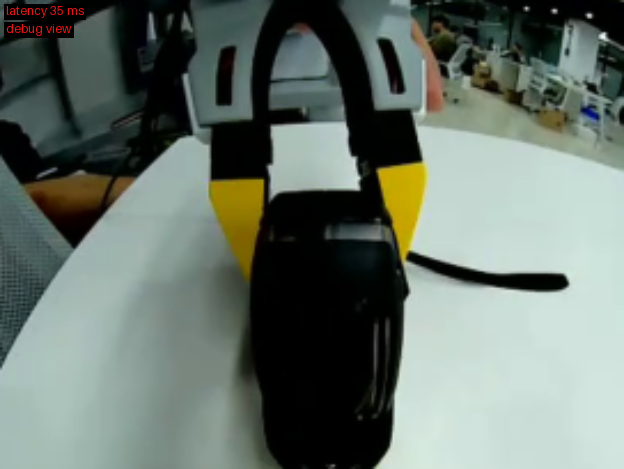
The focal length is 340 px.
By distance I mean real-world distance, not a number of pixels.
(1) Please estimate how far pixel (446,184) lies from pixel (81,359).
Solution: About 0.332 m.
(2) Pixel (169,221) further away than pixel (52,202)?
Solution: No
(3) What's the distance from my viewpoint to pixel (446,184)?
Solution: Around 0.316 m.
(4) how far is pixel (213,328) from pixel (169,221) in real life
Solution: My estimate is 0.138 m.
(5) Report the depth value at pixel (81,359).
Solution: It's about 0.164 m away.
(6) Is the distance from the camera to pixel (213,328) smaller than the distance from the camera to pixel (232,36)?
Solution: No
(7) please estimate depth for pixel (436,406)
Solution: Approximately 0.135 m.
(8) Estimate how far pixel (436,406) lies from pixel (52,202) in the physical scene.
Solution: Close to 0.831 m.
